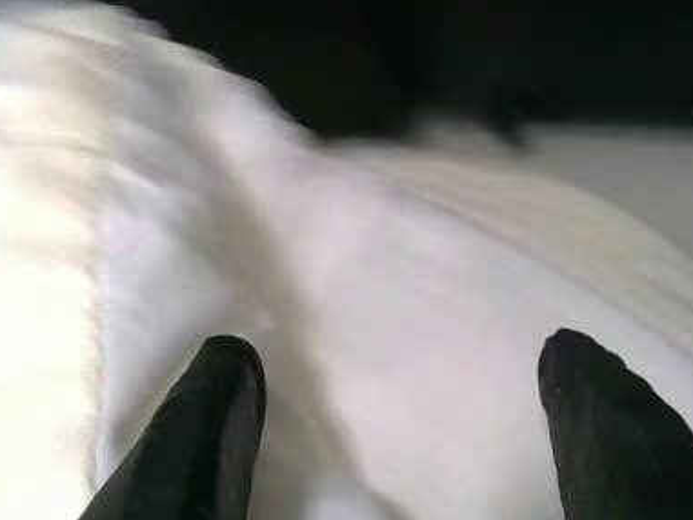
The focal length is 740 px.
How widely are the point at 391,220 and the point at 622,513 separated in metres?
0.09

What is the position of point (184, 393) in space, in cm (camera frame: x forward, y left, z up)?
(8.6, 1.9, -1.6)

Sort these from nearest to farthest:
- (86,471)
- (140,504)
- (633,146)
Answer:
(140,504)
(86,471)
(633,146)

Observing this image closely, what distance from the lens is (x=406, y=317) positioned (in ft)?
0.46

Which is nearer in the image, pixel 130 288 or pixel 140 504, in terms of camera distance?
pixel 140 504

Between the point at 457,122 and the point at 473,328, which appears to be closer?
the point at 473,328

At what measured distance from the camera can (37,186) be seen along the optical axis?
14.4cm

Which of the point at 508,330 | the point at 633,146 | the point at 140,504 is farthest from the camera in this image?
the point at 633,146

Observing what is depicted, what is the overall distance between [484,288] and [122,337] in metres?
0.07

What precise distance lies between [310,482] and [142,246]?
51mm

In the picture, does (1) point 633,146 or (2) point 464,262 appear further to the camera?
(1) point 633,146

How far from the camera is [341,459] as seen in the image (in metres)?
0.11

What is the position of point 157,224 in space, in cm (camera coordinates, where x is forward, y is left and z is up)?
(13.3, 3.4, 0.6)

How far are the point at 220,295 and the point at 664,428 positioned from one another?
0.248ft

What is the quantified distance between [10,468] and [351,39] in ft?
2.54

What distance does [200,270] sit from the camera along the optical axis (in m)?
0.13

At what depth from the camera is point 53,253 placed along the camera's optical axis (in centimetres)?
12.9

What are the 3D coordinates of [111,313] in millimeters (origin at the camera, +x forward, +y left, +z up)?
(116, 37, -8)

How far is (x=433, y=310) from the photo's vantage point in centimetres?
14.1

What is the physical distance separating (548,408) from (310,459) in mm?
37

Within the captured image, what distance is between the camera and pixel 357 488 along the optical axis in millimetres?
107

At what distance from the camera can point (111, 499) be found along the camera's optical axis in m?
0.07

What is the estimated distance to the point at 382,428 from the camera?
118 millimetres
